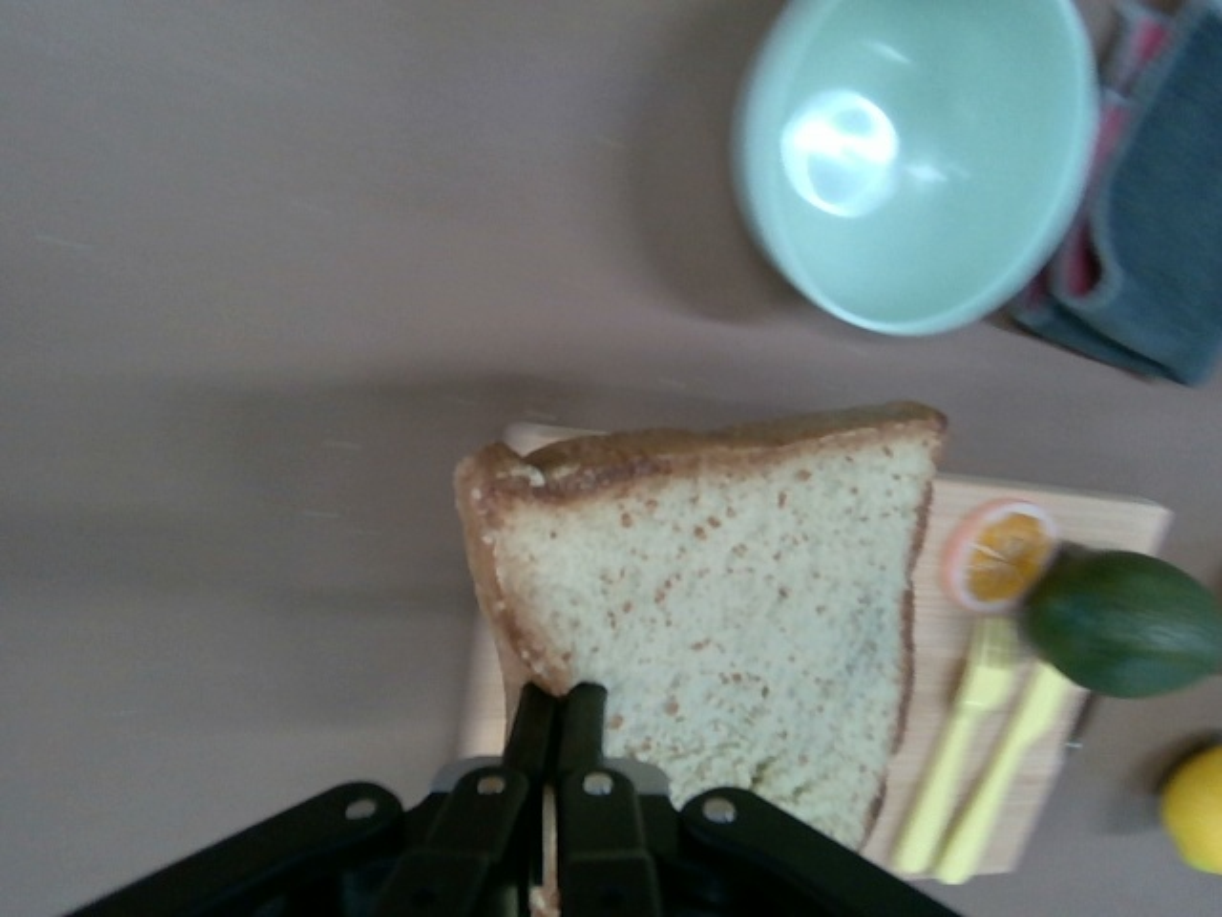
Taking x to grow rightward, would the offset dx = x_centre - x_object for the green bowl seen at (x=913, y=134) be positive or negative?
Negative.
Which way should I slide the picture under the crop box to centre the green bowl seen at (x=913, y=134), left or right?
Left.
